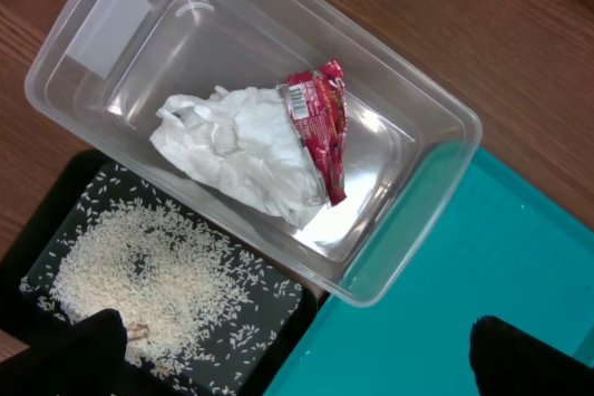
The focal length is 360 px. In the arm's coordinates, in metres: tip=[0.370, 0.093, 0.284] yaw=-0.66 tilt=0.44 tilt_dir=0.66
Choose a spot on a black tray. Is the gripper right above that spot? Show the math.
Black tray: at (9, 296)
Spot straight below the gripper: (267, 224)
Error right in the picture ≈ -0.255 m
Error up in the picture ≈ -0.073 m
Picture right, in the arm's axes = (cos(yaw), sin(yaw)) = (cos(-0.66), sin(-0.66)) = (0.790, -0.613)
Picture up, in the arm's axes = (-sin(yaw), cos(yaw)) = (0.613, 0.790)
Move = error right * picture right + error up * picture up = -0.255 * (0.790, -0.613) + (-0.073) * (0.613, 0.790) = (-0.246, 0.099) m
New position = tip + move = (0.370, 0.093) + (-0.246, 0.099) = (0.124, 0.192) m
Distance to move = sqrt((-0.246)^2 + 0.099^2) = 0.265 m
Lined up (within 0.02 m)? 0.265 >= 0.02, so no
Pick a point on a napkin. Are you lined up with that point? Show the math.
Napkin: at (239, 151)
Spot straight below the gripper: (267, 224)
Error right in the picture ≈ -0.029 m
Error up in the picture ≈ 0.073 m
Picture right, in the arm's axes = (cos(yaw), sin(yaw)) = (cos(-0.66), sin(-0.66)) = (0.790, -0.613)
Picture up, in the arm's axes = (-sin(yaw), cos(yaw)) = (0.613, 0.790)
Move = error right * picture right + error up * picture up = -0.029 * (0.790, -0.613) + 0.073 * (0.613, 0.790) = (0.022, 0.075) m
New position = tip + move = (0.370, 0.093) + (0.022, 0.075) = (0.392, 0.168) m
Distance to move = sqrt(0.022^2 + 0.075^2) = 0.078 m
Lined up (within 0.02 m)? 0.078 >= 0.02, so no
